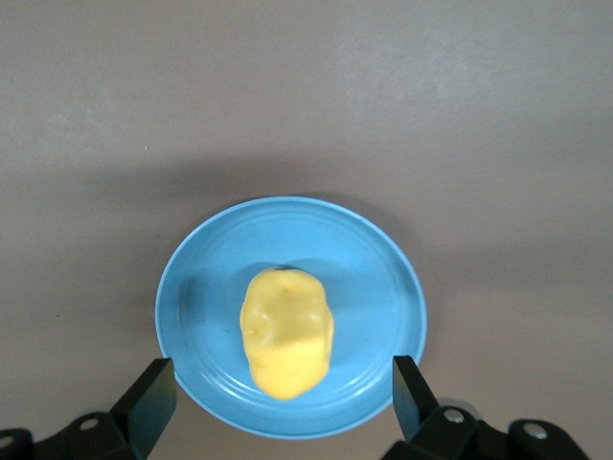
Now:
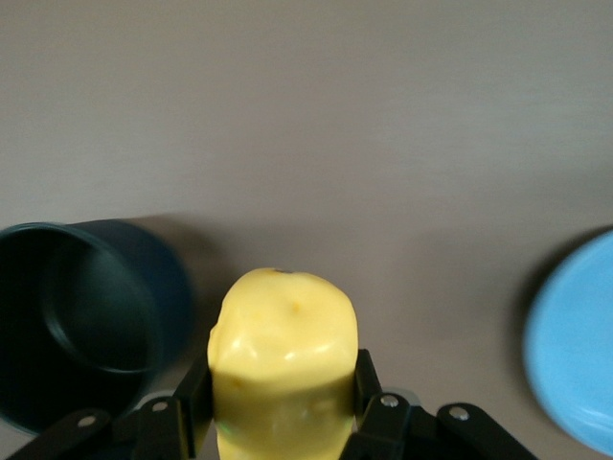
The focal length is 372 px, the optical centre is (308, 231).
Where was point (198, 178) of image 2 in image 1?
out of view
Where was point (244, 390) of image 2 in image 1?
moved
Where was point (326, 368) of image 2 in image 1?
moved
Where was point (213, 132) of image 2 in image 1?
out of view
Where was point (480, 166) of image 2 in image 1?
[104, 122]
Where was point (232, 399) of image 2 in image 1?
moved
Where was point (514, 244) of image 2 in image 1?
[151, 215]
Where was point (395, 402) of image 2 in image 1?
on the gripper
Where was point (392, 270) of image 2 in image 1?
[26, 238]
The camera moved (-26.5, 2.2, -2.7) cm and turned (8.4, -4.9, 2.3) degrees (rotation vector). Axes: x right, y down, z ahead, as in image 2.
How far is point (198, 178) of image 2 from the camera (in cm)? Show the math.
Same point in image 1: out of view, so can't triangulate
Estimated depth ≈ 33.4 cm
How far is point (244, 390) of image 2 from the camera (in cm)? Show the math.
Same point in image 1: it moved, so can't triangulate
Estimated depth ≈ 13.2 cm
